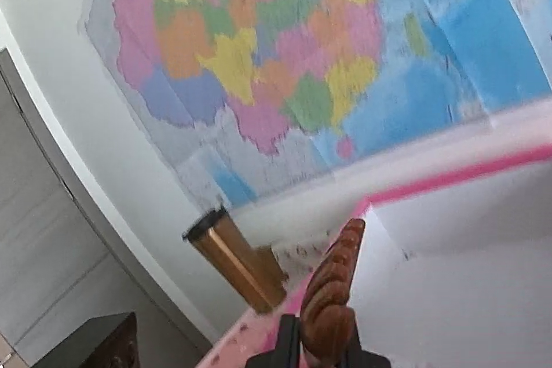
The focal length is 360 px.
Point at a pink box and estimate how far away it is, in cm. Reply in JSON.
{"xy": [489, 283], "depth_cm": 33.5}
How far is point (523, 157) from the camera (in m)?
0.29
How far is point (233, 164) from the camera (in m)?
0.63
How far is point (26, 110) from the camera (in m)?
1.08
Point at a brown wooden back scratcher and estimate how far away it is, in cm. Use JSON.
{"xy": [328, 323], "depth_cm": 9.8}
